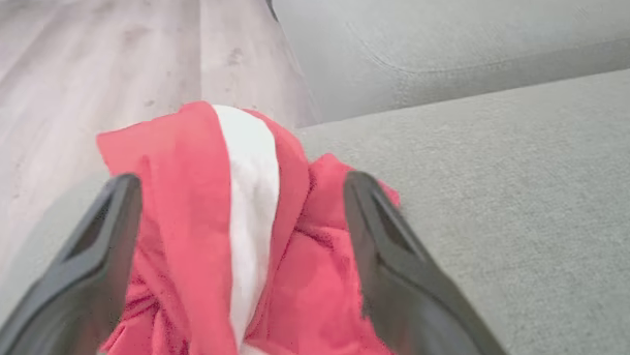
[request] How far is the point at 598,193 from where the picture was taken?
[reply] 33.9 cm or so.
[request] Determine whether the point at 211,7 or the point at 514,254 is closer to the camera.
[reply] It looks like the point at 514,254 is nearer.
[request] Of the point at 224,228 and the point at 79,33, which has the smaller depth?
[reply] Closer: the point at 224,228
